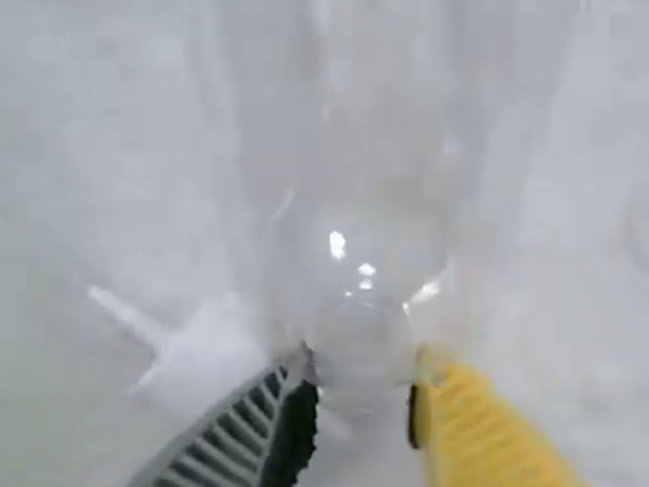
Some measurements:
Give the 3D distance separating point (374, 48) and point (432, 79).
1.2 cm

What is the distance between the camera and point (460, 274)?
13.0 cm

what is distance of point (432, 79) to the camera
12.0 cm

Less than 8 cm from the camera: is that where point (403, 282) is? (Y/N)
N

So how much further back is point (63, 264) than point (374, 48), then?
2.7 cm

